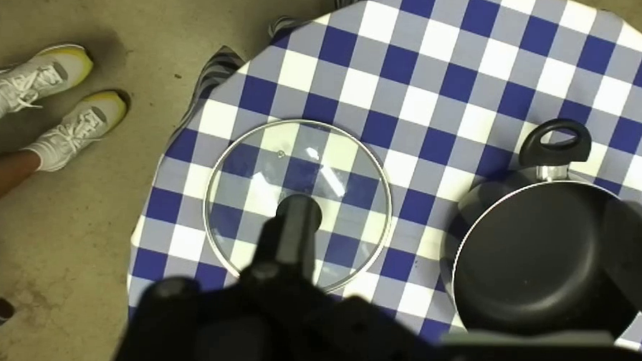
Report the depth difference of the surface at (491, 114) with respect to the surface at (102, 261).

About -0.85 metres.

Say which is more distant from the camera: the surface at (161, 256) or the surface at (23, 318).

The surface at (23, 318).

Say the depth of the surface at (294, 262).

About 0.12 metres.

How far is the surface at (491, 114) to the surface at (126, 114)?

About 1.04 metres.

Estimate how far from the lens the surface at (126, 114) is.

About 1.40 metres.

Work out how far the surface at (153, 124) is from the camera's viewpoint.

About 1.41 metres.

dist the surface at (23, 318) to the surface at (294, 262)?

About 1.70 metres.

